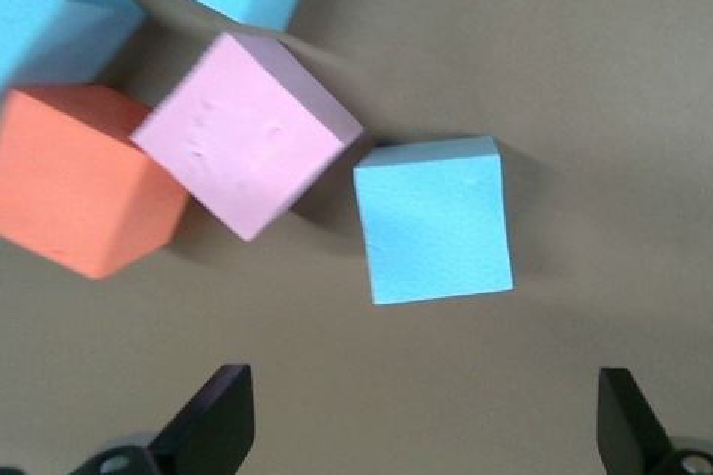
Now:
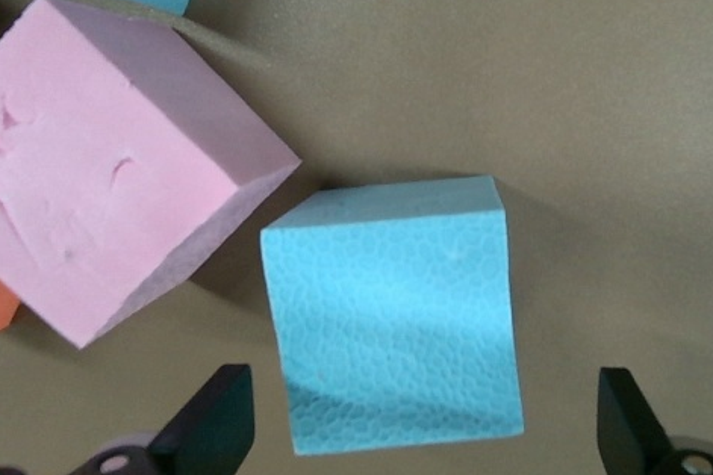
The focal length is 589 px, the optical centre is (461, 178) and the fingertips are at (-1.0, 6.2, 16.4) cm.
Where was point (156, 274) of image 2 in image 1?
[289, 196]
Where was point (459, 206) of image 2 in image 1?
[471, 153]
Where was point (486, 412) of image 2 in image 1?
[490, 276]
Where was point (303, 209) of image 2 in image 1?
[372, 157]
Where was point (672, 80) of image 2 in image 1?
[614, 70]
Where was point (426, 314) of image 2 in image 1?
[453, 217]
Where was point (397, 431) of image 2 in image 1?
[436, 288]
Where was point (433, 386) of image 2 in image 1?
[458, 261]
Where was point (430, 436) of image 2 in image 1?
[456, 291]
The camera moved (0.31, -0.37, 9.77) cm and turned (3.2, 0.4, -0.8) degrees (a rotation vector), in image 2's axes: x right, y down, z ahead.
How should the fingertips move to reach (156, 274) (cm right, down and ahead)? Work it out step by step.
Match in image 1: (289, 196)
Lens distortion: small
Corrected for the turn = (289, 196) rotated by (-3.2, -0.4, 0.8) degrees = (284, 227)
Parallax in x = 284 − 156 = 128 px
Pixels from centre = 284 − 461 = -177 px
Depth = (focal length × move right − pixels from centre × move ahead) / parallax = (589 × 0.31 − (-177) × 9.77) / 128 = (182.59 − (-1729.29)) / 128 = 1911.88 / 128 = 14.9 cm
Right of the camera = (x − centre x) × depth / focal length = (156 − 461) × 14.9 / 589 = -7.7 cm
Down from the camera = (y − centre y) × depth / focal length = (274 − 178) × 14.9 / 589 = 2.4 cm
Offset = (right, down, depth) − fingertips = (-7.7, 2.4, 14.9) − (-1.0, 6.2, 16.4) = (-6.7, -3.8, -1.5) cm
Between the fingers? no
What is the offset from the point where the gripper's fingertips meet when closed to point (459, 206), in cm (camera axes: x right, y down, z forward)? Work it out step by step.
Match in image 1: (471, 153)
Lens distortion: small
Corrected for the turn = (471, 153) rotated by (-3.2, -0.4, 0.8) degrees = (467, 186)
Parallax in y = 186 − 206 = -20 px
Pixels from centre = 186 − 178 = 8 px
Depth = (focal length × move down − pixels from centre × move ahead) / parallax = (589 × (-0.37) − 8 × 9.77) / (-20) = (-217.93 − 78.16) / (-20) = -296.09 / (-20) = 14.8 cm
Right of the camera = (x − centre x) × depth / focal length = (459 − 461) × 14.8 / 589 = -0.1 cm
Down from the camera = (y − centre y) × depth / focal length = (206 − 178) × 14.8 / 589 = 0.7 cm
Offset = (right, down, depth) − fingertips = (-0.1, 0.7, 14.8) − (-1.0, 6.2, 16.4) = (0.9, -5.5, -1.6) cm
Between the fingers? no
